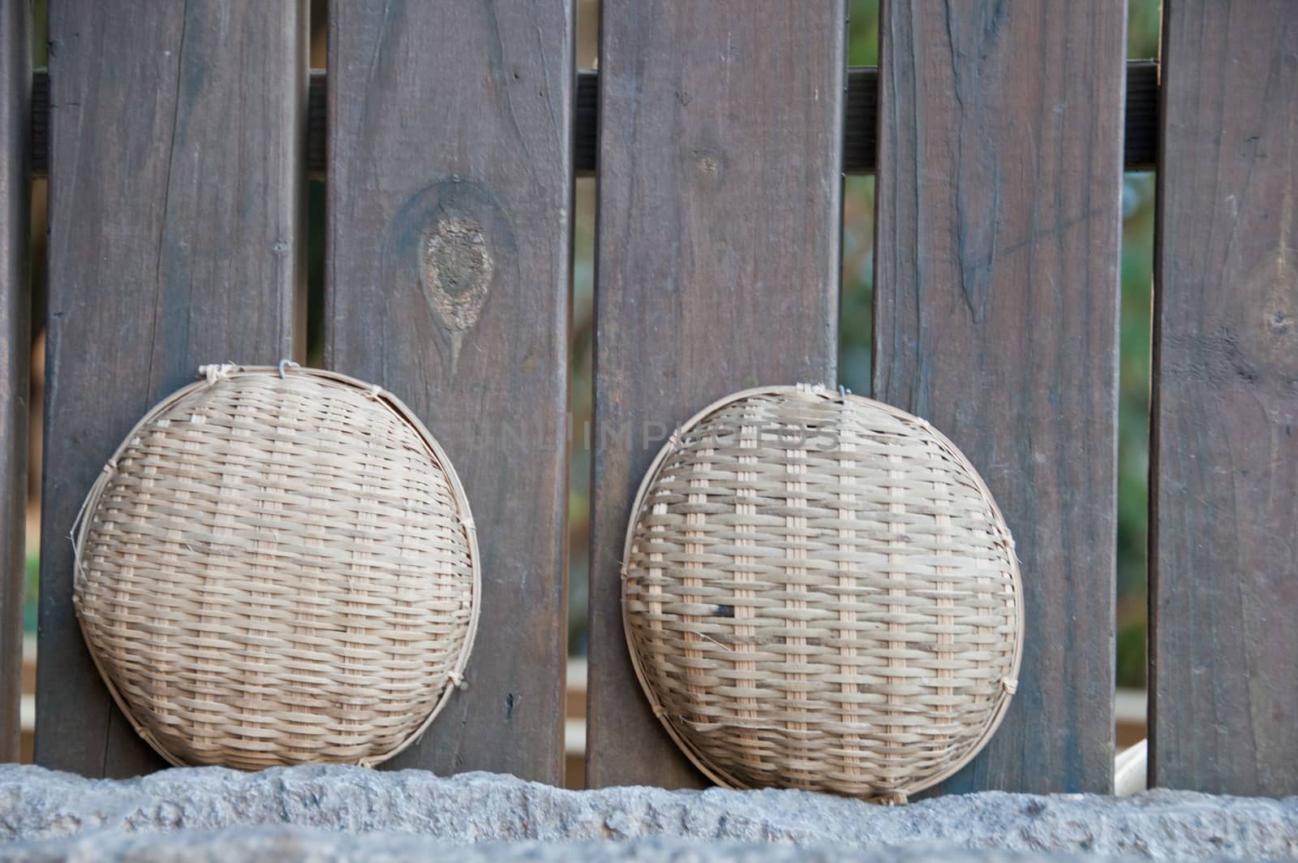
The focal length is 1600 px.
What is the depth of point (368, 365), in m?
0.930
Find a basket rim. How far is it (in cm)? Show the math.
Pixel: (892, 411)
Opposite edges: (666, 442), (986, 742)
Size in pixels = √((986 − 666)² + (742 − 442)²) = 439 px
Actual size ≈ 24.6 cm
Depth = focal length × actual size / size in pixels = 1600 × 24.6 / 439 = 89.7 cm
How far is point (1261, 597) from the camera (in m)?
0.906
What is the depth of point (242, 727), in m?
0.854
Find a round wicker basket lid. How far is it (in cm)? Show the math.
Pixel: (821, 596)
Opposite edges: (696, 416), (945, 774)
Size in pixels = √((945 − 696)² + (774 − 416)²) = 436 px
Actual size ≈ 23.4 cm
Depth = focal length × actual size / size in pixels = 1600 × 23.4 / 436 = 85.9 cm
